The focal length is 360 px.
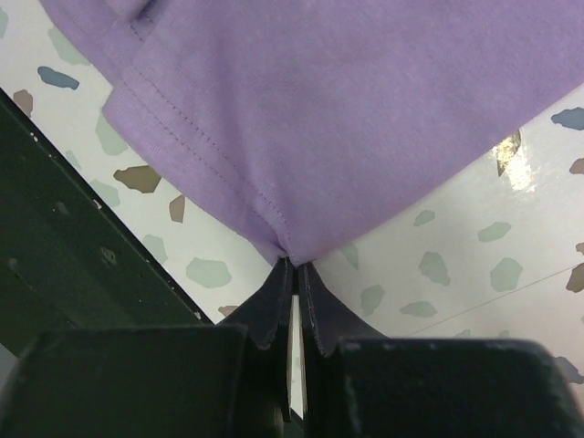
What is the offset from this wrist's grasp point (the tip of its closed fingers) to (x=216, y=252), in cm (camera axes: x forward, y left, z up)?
(0.6, 3.4, 0.6)

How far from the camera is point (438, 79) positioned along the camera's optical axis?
0.110 m

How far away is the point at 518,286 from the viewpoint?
0.141m

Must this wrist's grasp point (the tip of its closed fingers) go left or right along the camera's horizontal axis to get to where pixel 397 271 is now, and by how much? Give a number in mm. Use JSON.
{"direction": "right", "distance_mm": 41}

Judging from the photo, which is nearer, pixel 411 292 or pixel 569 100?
pixel 569 100

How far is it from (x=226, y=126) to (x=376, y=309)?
97 mm

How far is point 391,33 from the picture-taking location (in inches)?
4.24

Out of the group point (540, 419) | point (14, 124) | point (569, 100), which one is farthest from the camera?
point (14, 124)

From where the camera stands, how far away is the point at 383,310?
15.4 centimetres

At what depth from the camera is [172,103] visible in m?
0.123

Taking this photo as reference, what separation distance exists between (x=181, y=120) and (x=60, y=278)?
0.106 m

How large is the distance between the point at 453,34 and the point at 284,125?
0.059 metres

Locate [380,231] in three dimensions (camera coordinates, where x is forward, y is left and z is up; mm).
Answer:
(140, -32, -3)

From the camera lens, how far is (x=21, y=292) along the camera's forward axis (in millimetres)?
176

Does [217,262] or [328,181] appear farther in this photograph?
[217,262]

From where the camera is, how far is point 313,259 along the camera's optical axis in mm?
146

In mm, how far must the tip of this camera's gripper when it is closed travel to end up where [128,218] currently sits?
76

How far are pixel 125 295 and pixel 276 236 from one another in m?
0.084

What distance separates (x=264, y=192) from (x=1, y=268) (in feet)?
0.461

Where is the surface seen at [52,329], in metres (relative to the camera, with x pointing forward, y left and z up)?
(0.183, 0.128, -0.054)

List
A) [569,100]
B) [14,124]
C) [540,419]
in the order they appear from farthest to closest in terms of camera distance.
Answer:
1. [14,124]
2. [569,100]
3. [540,419]

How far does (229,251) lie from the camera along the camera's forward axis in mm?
154

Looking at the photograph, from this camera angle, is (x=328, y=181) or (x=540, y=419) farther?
(x=328, y=181)

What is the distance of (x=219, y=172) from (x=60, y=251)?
0.093m

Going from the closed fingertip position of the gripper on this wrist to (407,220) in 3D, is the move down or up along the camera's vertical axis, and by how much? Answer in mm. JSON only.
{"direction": "up", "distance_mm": 20}

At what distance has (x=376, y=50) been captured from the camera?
0.110 m

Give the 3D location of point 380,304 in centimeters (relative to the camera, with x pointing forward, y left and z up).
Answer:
(15.4, -3.5, -3.4)
